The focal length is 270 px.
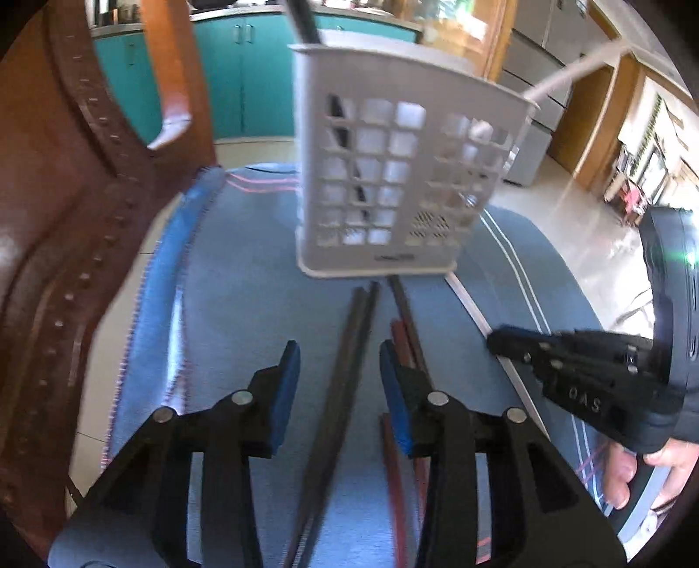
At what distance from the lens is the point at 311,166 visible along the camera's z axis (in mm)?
130

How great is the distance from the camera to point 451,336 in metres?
0.17

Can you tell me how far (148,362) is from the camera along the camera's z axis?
12.8cm

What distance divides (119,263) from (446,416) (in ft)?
0.51

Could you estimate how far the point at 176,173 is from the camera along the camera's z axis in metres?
0.15

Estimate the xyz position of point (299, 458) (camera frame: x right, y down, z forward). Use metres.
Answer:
(-0.021, 0.091, 0.117)

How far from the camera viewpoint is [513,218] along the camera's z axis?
0.897ft

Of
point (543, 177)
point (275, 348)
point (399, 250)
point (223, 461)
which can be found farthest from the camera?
point (543, 177)

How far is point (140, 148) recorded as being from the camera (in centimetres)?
10.8

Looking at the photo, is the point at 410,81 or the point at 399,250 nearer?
the point at 410,81

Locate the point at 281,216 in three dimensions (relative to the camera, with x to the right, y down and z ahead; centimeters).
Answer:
(-5.2, -6.0, 23.1)

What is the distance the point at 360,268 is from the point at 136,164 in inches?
6.63

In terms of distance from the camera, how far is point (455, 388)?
150mm

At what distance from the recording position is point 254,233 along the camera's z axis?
20.9 centimetres

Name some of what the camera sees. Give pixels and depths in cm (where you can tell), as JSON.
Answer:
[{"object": "white lattice utensil basket", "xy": [393, 184], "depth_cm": 14.3}, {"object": "brown studded wooden chair", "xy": [57, 227]}]

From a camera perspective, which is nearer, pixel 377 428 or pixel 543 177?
pixel 377 428

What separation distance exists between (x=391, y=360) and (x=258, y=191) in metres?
0.21

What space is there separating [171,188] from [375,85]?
141 mm
